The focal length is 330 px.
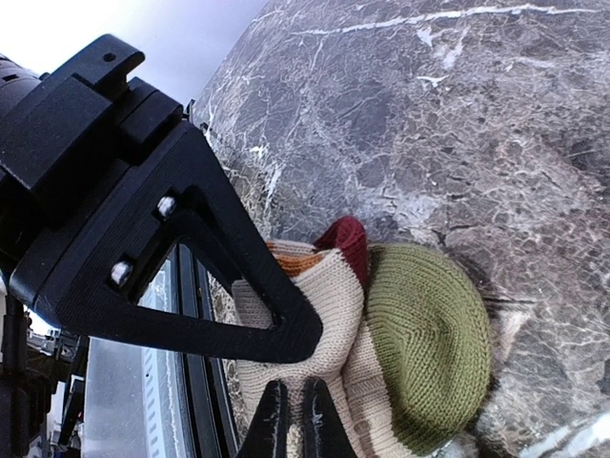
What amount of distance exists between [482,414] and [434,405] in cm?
1.4

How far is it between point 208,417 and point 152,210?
5.53 inches

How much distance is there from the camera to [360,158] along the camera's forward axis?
145 millimetres

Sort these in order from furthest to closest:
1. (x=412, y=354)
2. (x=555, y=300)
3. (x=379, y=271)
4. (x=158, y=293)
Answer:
1. (x=158, y=293)
2. (x=379, y=271)
3. (x=412, y=354)
4. (x=555, y=300)

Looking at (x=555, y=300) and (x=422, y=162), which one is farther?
(x=422, y=162)

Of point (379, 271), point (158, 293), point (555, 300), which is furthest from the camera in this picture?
point (158, 293)

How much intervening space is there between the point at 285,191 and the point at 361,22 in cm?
13.4

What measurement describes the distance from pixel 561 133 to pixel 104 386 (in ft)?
1.680

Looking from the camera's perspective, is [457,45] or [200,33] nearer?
[457,45]

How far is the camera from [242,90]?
13.06 inches

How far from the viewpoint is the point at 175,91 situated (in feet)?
1.899

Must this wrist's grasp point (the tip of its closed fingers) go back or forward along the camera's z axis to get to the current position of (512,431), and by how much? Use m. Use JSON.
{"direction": "back", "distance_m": 0.033}

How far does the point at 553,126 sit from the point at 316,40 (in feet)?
0.688

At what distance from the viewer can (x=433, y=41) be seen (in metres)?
0.133

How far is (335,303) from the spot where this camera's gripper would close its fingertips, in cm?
3.2

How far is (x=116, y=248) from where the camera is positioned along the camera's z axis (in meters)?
0.068

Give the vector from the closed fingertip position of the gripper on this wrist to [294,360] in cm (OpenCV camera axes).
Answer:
(-0.1, -1.2, 0.0)

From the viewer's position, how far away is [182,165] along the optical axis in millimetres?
82

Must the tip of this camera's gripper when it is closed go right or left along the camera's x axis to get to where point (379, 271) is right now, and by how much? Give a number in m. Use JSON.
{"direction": "right", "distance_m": 0.027}

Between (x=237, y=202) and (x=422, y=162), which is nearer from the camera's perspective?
(x=237, y=202)

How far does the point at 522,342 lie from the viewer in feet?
0.225

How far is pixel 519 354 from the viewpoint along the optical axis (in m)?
0.068

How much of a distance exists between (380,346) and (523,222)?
0.058 metres

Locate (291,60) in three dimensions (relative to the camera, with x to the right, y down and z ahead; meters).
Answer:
(-0.005, -0.148, 0.260)

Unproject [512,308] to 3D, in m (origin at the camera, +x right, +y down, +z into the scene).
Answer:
(0.059, 0.022, 0.074)

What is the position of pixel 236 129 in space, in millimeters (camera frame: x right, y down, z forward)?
(-57, -94, 295)

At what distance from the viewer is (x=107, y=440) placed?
0.952 feet
